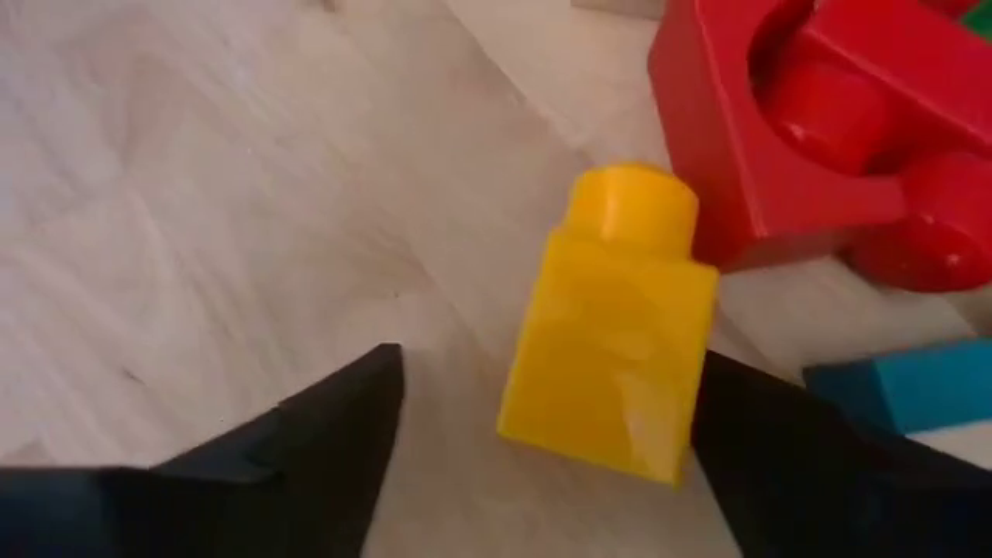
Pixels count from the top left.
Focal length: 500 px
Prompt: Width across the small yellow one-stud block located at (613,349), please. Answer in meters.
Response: 0.030

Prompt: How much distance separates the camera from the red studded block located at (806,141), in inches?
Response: 3.6

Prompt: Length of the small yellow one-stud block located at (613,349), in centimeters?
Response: 5.3

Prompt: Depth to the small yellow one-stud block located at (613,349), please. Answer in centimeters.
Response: 8.4

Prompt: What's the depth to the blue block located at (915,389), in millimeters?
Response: 90

